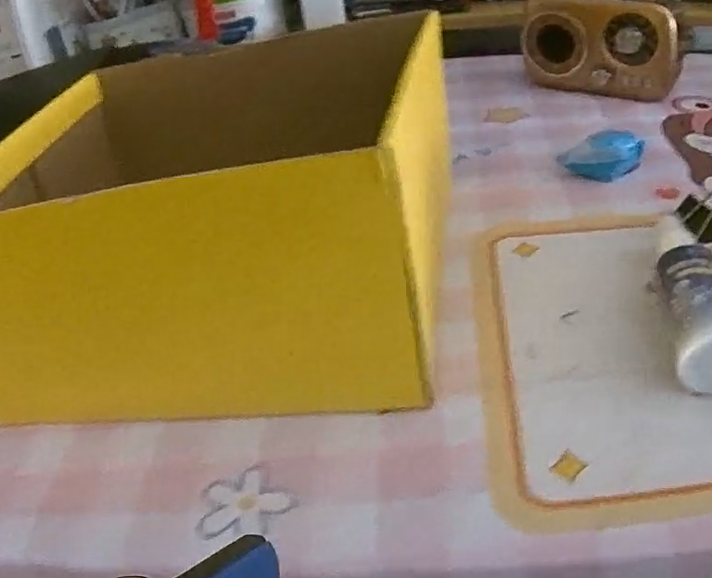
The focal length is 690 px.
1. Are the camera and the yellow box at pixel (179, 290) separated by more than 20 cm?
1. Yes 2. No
1. Yes
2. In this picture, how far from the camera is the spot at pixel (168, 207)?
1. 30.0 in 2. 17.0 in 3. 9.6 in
3. 9.6 in
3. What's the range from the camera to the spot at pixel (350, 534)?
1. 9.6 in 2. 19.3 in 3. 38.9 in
1. 9.6 in
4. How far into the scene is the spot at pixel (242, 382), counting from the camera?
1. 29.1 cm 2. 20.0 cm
1. 29.1 cm
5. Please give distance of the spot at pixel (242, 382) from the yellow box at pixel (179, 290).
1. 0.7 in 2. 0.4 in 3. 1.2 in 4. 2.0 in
4. 2.0 in
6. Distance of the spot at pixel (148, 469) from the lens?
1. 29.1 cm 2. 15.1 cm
1. 29.1 cm
